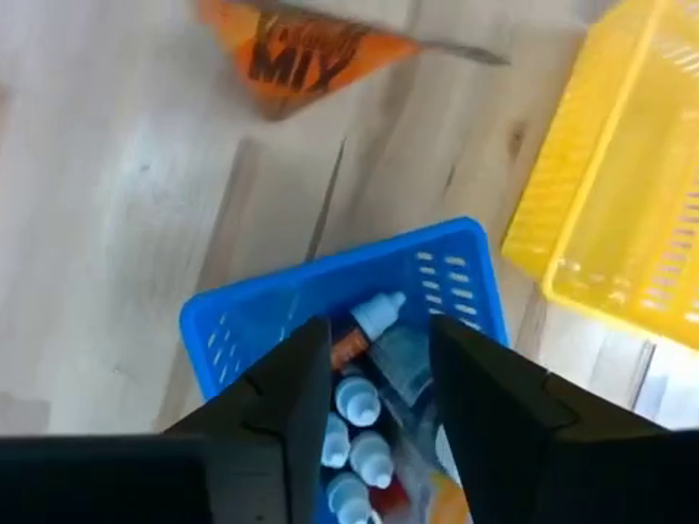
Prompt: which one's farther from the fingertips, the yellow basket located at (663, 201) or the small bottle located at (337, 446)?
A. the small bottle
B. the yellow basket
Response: B.

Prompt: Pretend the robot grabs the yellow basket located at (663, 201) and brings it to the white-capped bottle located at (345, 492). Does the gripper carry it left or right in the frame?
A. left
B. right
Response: A.

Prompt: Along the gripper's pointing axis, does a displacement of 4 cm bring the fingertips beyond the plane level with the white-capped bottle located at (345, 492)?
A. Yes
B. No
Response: B.

